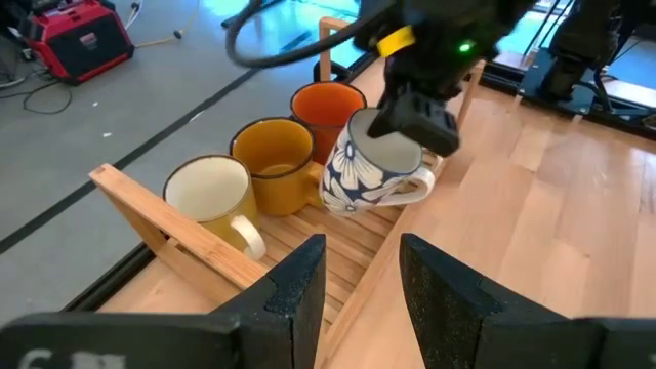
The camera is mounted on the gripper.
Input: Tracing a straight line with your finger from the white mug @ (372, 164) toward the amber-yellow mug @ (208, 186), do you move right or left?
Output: left
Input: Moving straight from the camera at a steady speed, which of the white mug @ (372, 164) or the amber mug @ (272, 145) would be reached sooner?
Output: the white mug
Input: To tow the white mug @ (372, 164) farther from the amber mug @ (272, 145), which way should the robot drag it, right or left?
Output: right
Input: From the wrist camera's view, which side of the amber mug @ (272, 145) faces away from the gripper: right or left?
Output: left
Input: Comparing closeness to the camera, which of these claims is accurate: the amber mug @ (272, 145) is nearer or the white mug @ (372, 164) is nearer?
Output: the white mug is nearer
